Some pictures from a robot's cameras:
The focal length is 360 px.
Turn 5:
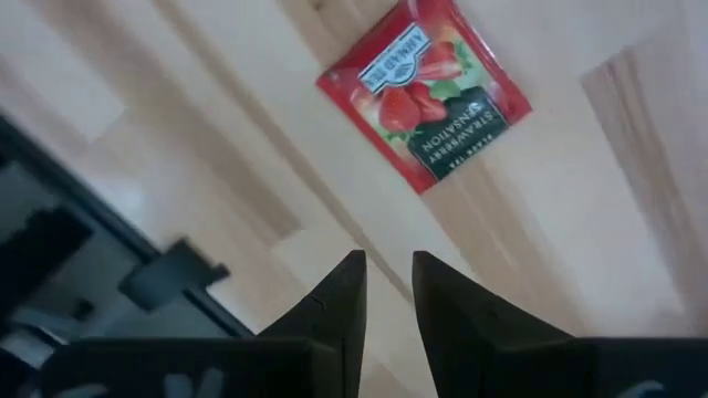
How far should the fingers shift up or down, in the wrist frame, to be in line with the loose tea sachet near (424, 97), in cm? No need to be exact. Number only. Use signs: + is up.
+4

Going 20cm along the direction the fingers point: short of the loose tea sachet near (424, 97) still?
No

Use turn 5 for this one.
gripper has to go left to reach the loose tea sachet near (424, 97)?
No

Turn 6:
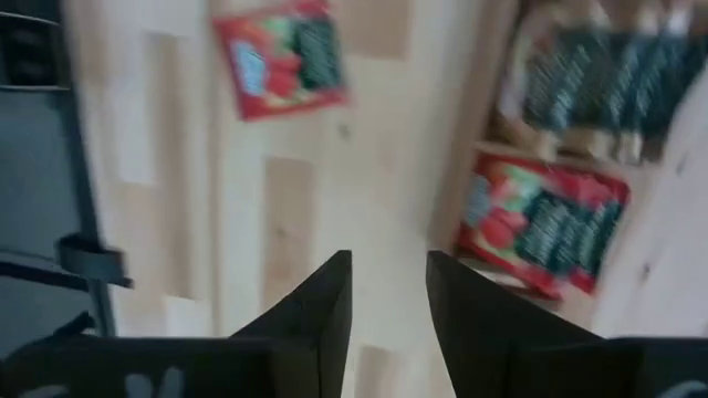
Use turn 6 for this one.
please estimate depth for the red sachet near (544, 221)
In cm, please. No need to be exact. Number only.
19

